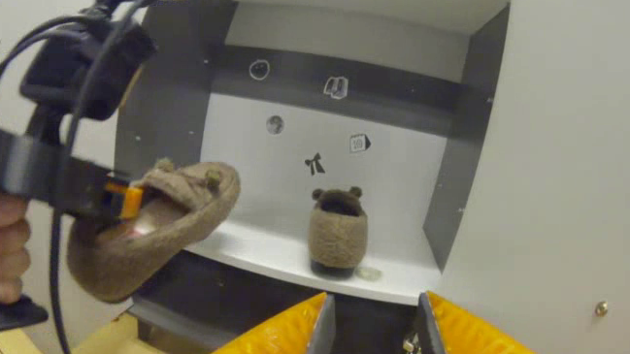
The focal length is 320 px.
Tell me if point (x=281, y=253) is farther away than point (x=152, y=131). nope
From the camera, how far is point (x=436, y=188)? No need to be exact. 55 cm
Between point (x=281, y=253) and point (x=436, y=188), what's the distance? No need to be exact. 32 cm
